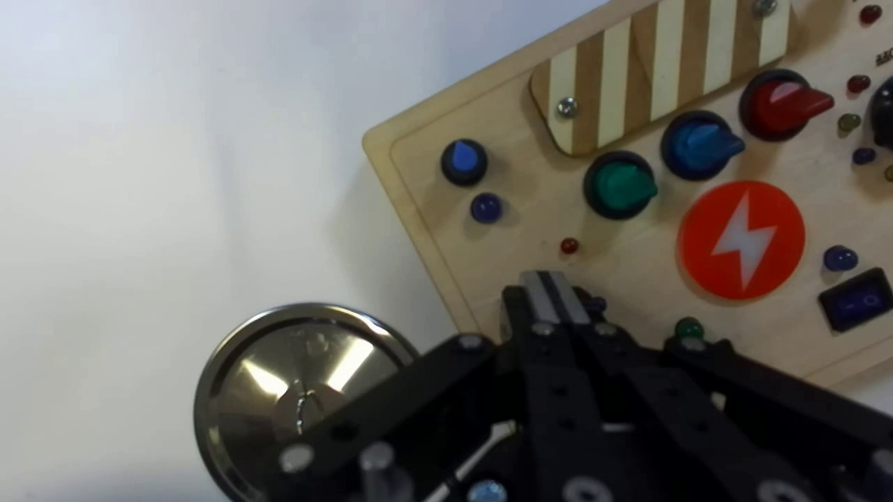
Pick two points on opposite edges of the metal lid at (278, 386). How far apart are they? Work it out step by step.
True size ≈ 9.1 cm
Edge pixels: (202, 458), (358, 312)
Apparent size = √((358 - 202)² + (458 - 312)²) = 214 px
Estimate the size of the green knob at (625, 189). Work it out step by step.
True size ≈ 1.6 cm
Edge pixels: (600, 168), (642, 203)
Apparent size = √((642 - 600)² + (203 - 168)²) = 55 px
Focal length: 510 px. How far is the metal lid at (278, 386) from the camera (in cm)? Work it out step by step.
Depth = focal length × true size / apparent size = 510 × 9.1 / 214 = 21.7 cm
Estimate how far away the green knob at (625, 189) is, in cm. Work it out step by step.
Depth = focal length × true size / apparent size = 510 × 1.6 / 55 = 14.8 cm
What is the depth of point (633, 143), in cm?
16.0
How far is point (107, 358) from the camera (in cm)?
21.6
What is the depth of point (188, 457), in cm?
22.1
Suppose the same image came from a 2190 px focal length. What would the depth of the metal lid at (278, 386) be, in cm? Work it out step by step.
Depth = focal length × true size / apparent size = 2190 × 9.1 / 214 = 93.1 cm
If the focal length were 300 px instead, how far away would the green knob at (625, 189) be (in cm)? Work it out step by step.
Depth = focal length × true size / apparent size = 300 × 1.6 / 55 = 8.7 cm
